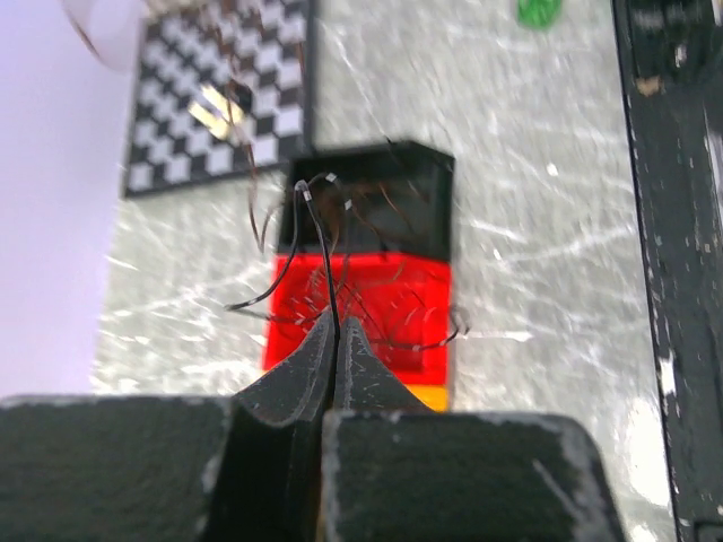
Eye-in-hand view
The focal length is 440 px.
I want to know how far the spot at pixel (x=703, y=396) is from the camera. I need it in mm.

379

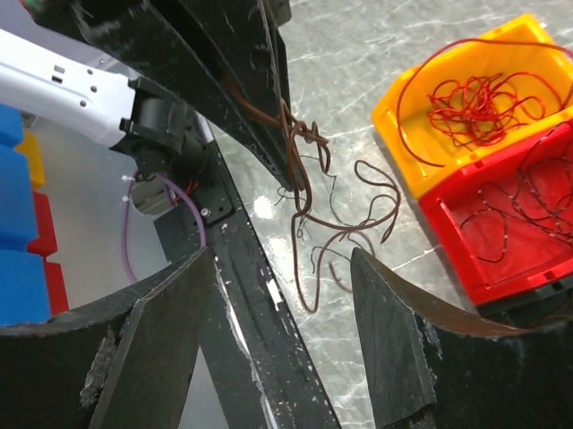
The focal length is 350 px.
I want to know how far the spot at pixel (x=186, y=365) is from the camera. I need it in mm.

116

